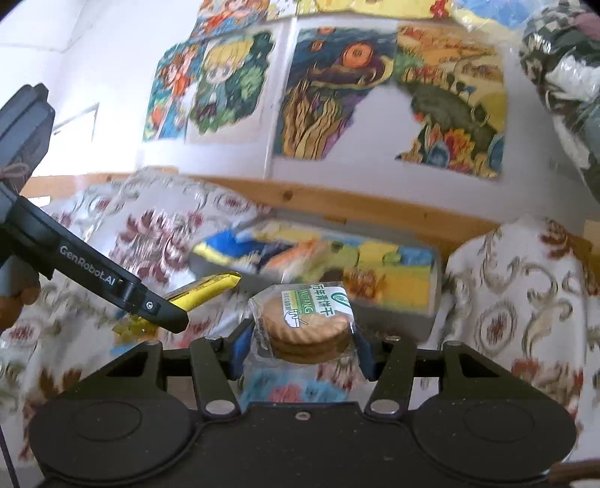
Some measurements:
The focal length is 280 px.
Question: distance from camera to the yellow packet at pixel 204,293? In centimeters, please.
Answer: 20.7

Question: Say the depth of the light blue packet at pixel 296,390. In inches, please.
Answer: 9.5

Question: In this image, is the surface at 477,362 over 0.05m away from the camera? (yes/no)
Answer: Yes.

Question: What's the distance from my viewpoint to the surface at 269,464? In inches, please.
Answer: 1.6

